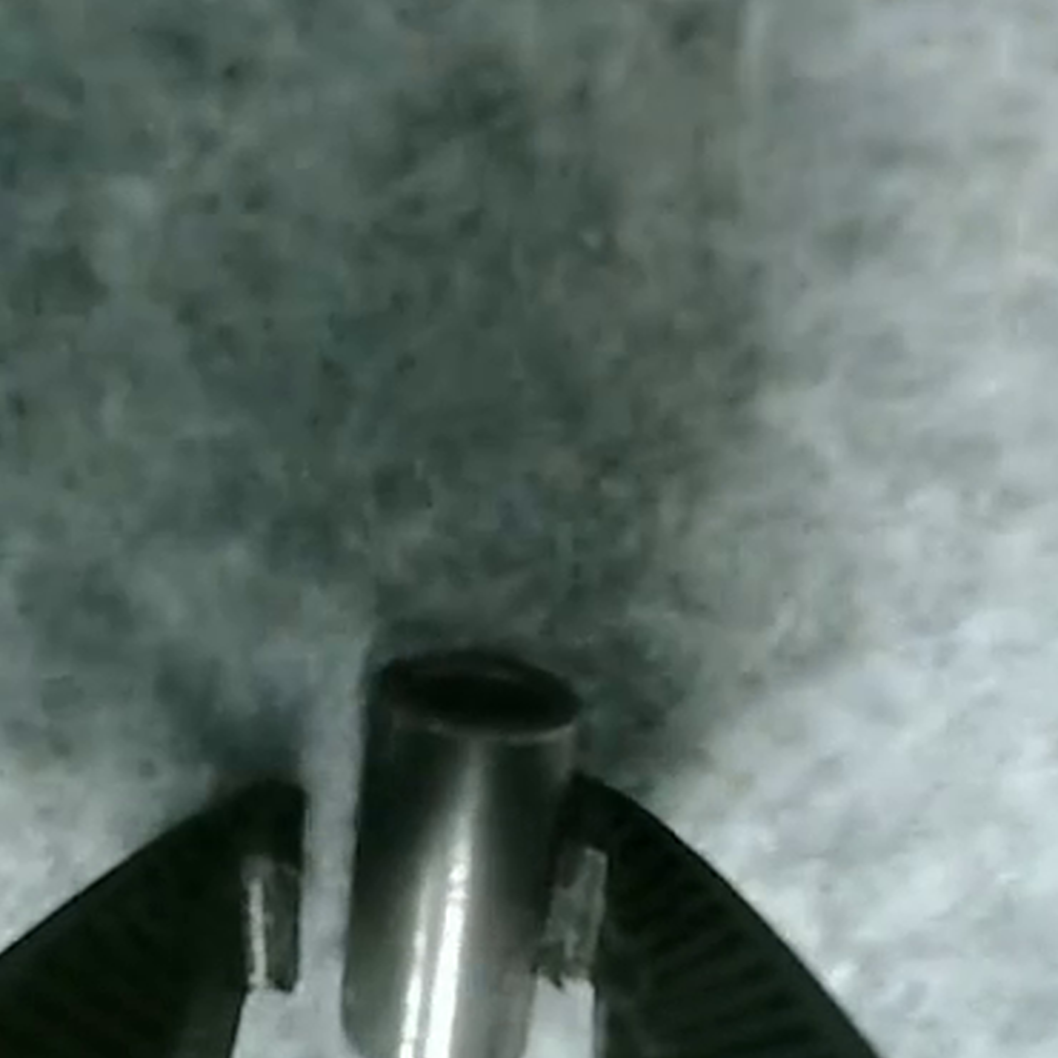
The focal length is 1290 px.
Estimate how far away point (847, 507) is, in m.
0.12
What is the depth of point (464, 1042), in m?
0.11
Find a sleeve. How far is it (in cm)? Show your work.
Pixel: (447, 853)
Opposite edges: (355, 860), (554, 878)
Span in pixels = sqrt((554 - 355)^2 + (878 - 860)^2) = 200 px
Physical span ≈ 1.7 cm
Distance = focal length * physical span / span in pixels = 1290 * 1.7 / 200 = 11.0 cm
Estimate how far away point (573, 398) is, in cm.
11.0
